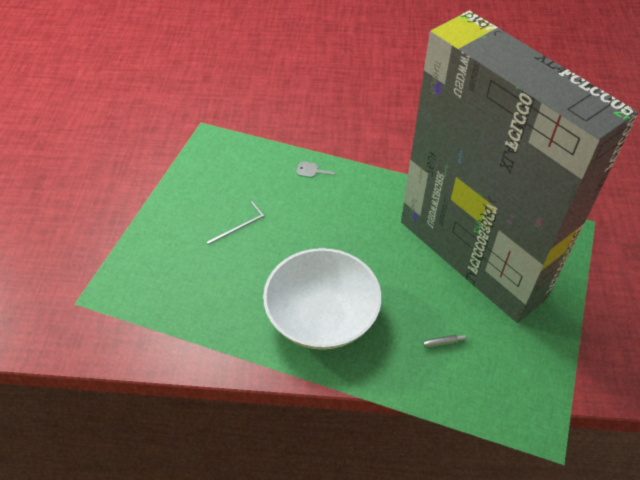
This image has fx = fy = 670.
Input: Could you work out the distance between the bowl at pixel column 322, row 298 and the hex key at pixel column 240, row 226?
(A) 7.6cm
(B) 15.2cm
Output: B
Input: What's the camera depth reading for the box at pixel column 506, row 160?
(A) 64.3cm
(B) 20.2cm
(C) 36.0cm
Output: A
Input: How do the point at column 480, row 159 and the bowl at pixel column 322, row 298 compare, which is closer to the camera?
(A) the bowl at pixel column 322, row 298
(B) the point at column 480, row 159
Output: B
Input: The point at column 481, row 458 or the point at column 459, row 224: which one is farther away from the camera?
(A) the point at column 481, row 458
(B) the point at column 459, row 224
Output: A
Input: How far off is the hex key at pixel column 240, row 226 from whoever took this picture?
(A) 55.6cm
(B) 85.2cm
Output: B
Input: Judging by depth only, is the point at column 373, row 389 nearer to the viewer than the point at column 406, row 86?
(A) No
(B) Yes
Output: B
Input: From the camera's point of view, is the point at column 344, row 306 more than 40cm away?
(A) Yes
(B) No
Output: A
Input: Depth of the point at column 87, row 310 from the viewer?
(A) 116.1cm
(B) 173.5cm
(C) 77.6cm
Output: C
